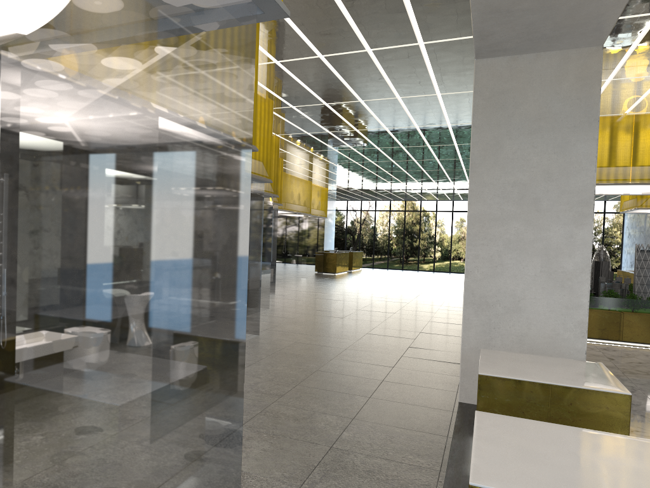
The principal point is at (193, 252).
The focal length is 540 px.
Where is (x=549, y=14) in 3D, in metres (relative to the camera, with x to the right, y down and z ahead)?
(4.40, -2.93, 6.68)

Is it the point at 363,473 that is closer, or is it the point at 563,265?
the point at 363,473

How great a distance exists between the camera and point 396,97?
1284cm

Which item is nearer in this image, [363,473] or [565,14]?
[363,473]

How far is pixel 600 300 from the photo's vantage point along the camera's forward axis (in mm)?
14634

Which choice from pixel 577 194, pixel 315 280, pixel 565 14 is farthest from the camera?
pixel 315 280

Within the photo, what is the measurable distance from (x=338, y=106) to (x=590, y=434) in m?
11.2

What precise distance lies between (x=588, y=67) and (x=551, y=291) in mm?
3244

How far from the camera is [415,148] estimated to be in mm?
19796

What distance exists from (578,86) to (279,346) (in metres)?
7.40

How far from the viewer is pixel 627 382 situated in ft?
33.3

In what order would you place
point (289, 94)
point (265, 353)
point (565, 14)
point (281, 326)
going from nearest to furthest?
point (565, 14)
point (265, 353)
point (289, 94)
point (281, 326)

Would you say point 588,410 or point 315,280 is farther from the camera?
point 315,280

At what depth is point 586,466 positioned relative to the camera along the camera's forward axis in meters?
3.39

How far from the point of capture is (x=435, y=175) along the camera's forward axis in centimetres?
2754

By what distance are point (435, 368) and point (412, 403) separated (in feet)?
8.92

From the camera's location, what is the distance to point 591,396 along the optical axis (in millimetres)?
5261

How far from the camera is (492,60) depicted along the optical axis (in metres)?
8.29

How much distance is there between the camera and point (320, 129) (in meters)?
17.0

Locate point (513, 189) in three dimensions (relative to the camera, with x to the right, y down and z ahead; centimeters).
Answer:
(484, -95, 819)

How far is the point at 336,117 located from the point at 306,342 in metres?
6.45

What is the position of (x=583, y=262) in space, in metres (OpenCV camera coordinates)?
(5.61, 0.14, 7.78)

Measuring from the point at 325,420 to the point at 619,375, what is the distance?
24.2 ft
